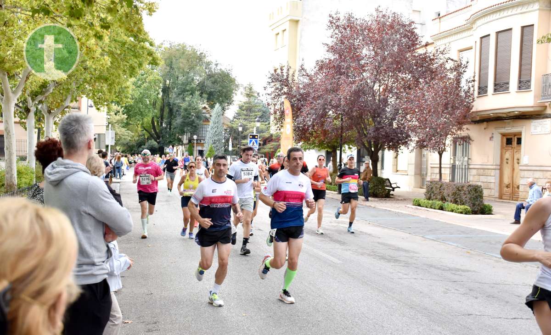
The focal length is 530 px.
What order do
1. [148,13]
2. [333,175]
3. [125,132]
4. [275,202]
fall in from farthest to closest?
[125,132]
[333,175]
[148,13]
[275,202]

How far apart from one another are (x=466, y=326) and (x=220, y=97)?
72947 millimetres

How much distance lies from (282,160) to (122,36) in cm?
1026

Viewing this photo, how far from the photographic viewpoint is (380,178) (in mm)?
26672

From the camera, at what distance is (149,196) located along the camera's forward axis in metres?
12.3

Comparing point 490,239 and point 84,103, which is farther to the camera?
point 84,103

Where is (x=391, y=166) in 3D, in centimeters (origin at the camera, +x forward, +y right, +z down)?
(3484, 763, -8)

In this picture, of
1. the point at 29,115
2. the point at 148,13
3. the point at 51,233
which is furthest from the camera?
the point at 29,115

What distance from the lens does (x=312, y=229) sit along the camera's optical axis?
14.3 meters

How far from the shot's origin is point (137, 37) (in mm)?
20922

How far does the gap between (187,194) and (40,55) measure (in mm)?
7793

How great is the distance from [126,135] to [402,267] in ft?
217

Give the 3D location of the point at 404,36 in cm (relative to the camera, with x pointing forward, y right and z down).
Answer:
(2572, 626, -639)

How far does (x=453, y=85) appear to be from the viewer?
2331cm

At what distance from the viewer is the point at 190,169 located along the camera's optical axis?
1185 centimetres

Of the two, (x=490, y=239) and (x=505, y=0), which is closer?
(x=490, y=239)

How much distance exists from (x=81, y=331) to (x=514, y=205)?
22848 millimetres

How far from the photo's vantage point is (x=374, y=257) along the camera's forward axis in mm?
10234

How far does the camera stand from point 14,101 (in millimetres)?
17781

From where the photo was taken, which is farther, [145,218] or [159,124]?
[159,124]

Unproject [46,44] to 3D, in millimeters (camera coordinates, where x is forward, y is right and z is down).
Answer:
(16000, -6933, -3713)

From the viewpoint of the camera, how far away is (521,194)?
76.1ft

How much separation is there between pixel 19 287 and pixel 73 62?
17.5 metres
